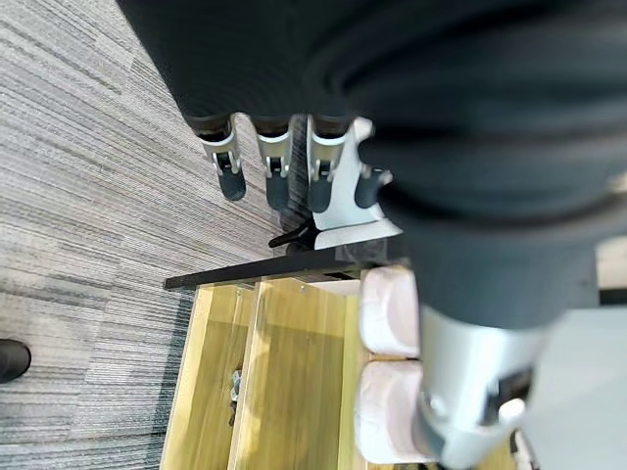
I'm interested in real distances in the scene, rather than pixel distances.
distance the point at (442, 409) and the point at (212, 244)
approximately 65.3 centimeters
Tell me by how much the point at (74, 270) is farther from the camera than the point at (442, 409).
approximately 40.1 centimeters
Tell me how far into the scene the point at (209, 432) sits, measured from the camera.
approximately 52.1 centimeters
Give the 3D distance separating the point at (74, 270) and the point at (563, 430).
approximately 71.9 centimeters
